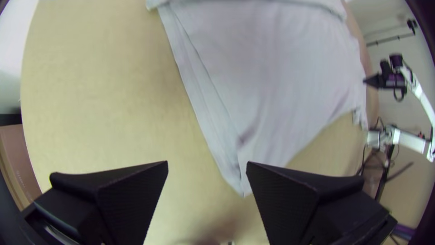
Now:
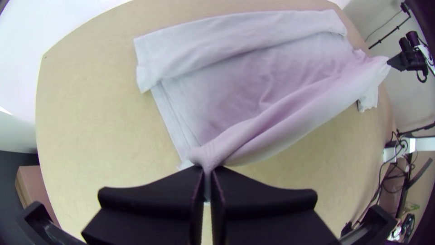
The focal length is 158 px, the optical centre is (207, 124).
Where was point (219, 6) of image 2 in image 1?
out of view
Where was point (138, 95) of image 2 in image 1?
[144, 13]
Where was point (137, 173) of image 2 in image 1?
[128, 88]
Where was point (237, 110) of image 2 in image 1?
[241, 39]
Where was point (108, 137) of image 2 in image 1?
[103, 51]
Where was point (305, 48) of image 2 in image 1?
[305, 13]
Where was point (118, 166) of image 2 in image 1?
[108, 81]
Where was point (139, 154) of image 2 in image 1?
[135, 67]
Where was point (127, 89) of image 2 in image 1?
[133, 7]
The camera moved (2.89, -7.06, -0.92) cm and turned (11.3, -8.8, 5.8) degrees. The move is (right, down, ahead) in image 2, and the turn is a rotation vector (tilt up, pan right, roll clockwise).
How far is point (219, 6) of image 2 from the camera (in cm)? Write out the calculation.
In image 1: out of view, so can't triangulate
Depth ≈ 27.0 cm
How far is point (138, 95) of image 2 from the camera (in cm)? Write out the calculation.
In image 1: (144, 13)
Lens distortion: too large to triangulate
Depth ≈ 22.1 cm
